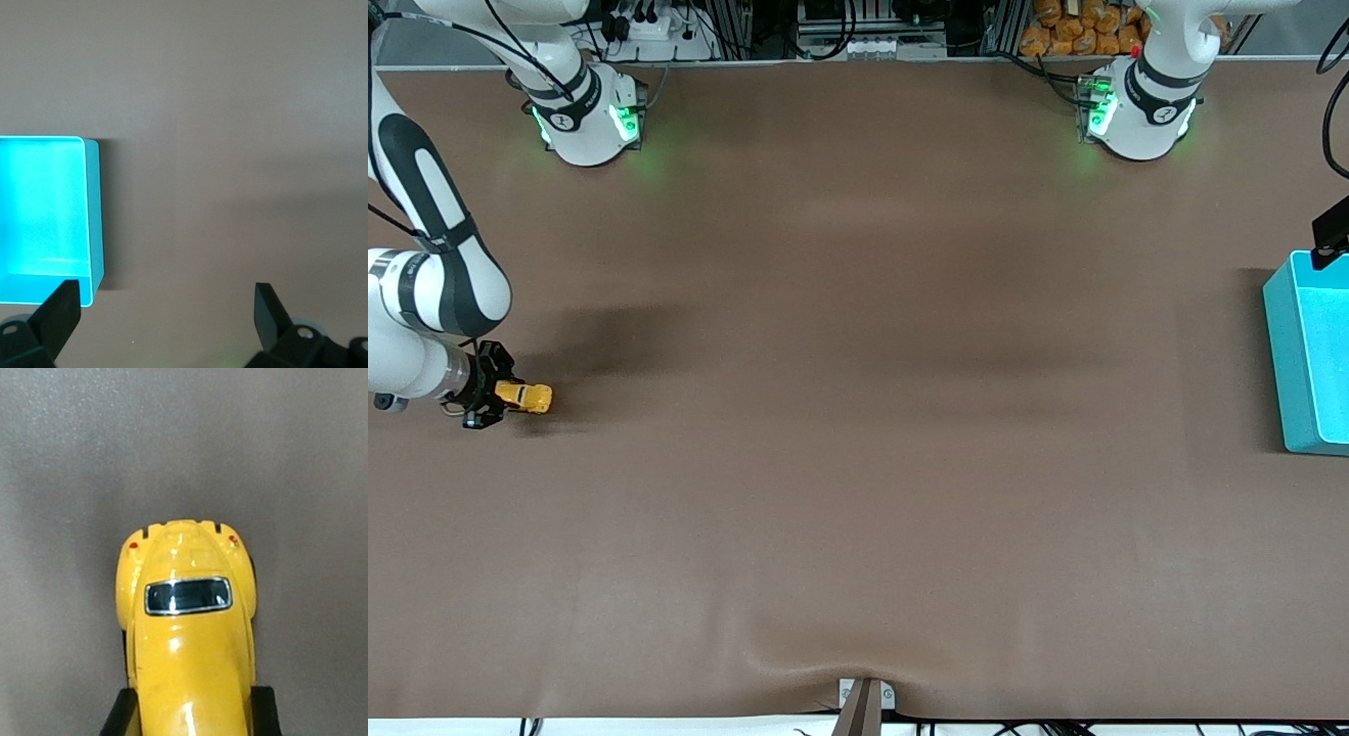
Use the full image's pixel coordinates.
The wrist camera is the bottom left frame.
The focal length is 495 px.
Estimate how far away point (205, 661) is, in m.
0.148
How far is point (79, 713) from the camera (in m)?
0.185
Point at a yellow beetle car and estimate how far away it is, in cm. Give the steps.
Location: (187, 657)
Opposite edges: (126, 669), (255, 669)
Apparent size = 255 − 126 = 129 px
Physical size ≈ 4.0 cm
Distance = focal length × physical size ÷ apparent size = 495 × 4.0 ÷ 129 = 15.3 cm
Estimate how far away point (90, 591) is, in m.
0.180
